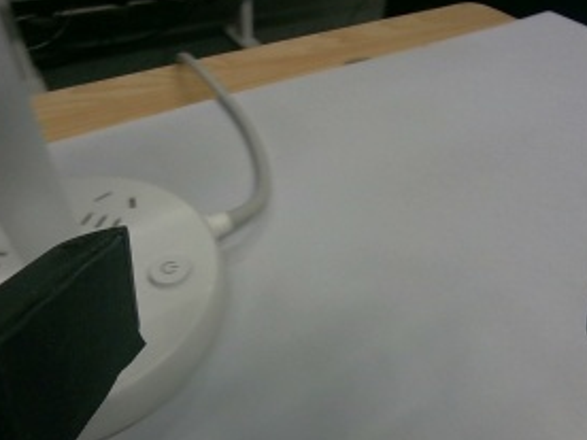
> distance from camera to the spot at (566, 245) in mm? Roughly is fine.
~243mm.
> What's the distance between the spot at (237, 26) and the spot at (135, 328) in mm? Roughly is fine.
~1854mm.
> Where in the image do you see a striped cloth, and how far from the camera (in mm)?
I don't see the striped cloth anywhere in the frame.
> Who's closer to the camera, the power button or the spot at (539, 139)?
The power button.
